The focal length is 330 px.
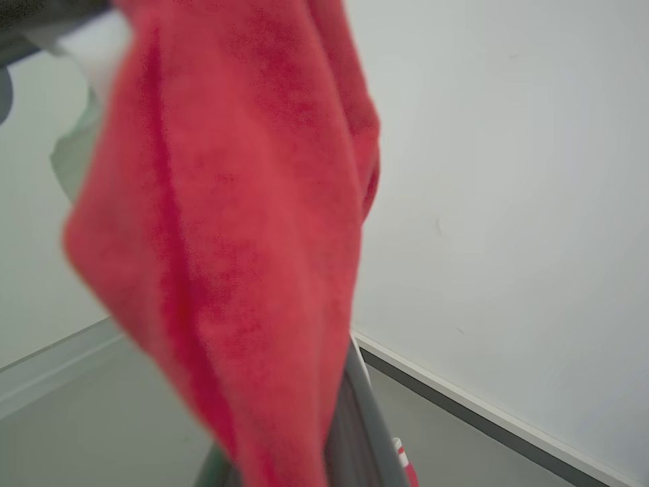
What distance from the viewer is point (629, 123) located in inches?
14.23

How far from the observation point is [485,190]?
46.5 centimetres

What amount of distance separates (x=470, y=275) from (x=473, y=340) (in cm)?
10.7

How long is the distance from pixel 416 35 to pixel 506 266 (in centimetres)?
34.4

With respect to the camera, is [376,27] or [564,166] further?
[376,27]

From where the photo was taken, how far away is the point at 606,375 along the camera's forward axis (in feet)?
1.37

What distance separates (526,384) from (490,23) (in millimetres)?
494

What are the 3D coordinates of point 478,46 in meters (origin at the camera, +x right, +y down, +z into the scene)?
(0.195, -0.250, 0.439)

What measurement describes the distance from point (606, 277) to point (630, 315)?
53 millimetres

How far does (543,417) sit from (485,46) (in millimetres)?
524

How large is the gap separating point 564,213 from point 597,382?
23.1cm

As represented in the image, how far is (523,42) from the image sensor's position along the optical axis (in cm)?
41.0

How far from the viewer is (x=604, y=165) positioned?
0.38m

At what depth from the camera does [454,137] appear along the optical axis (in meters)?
0.48

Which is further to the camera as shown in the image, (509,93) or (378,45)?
(378,45)

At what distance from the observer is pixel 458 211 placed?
0.49 metres

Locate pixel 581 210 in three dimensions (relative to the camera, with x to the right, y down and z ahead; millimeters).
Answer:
(308, -39, 403)

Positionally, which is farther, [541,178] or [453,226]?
[453,226]

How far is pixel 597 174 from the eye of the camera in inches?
15.23

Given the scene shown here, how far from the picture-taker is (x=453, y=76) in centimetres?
46.4

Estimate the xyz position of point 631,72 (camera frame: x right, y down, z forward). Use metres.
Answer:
(0.317, -0.178, 0.349)
